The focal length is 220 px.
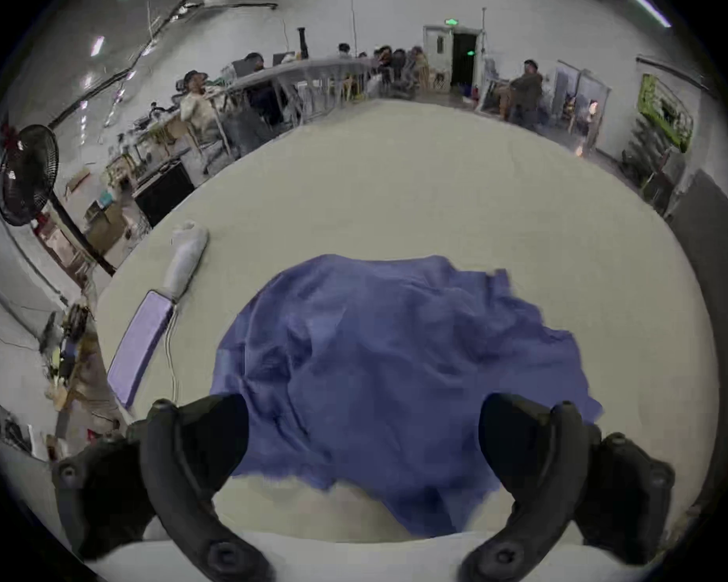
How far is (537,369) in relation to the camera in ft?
0.548

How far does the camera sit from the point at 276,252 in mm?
271

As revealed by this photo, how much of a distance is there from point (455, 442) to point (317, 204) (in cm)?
34.7

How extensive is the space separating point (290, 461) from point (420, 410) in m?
0.114

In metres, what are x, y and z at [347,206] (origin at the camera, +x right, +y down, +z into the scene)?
(-0.025, -0.126, 0.317)

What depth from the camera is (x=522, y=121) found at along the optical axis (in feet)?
8.692

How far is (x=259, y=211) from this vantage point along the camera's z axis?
1.083 ft

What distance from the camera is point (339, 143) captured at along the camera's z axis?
48.2 cm

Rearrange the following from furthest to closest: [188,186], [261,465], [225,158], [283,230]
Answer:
[225,158]
[188,186]
[283,230]
[261,465]

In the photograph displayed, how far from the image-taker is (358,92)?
3.293 m

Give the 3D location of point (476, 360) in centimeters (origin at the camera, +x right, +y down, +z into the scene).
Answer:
(10.0, 6.2, 17.8)

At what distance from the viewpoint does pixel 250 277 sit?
25.2cm

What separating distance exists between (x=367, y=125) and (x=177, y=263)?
64.5cm

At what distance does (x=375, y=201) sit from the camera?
0.319 metres

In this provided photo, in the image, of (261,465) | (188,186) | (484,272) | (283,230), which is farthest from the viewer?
(188,186)

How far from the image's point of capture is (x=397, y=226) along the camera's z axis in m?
0.285

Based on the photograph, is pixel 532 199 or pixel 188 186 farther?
pixel 188 186

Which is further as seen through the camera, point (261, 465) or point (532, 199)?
point (532, 199)

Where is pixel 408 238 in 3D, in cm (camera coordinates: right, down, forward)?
(5.5, -6.6, 27.2)

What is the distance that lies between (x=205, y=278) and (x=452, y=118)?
3.114 ft

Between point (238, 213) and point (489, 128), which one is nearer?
point (238, 213)

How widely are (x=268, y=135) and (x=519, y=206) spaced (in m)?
2.053
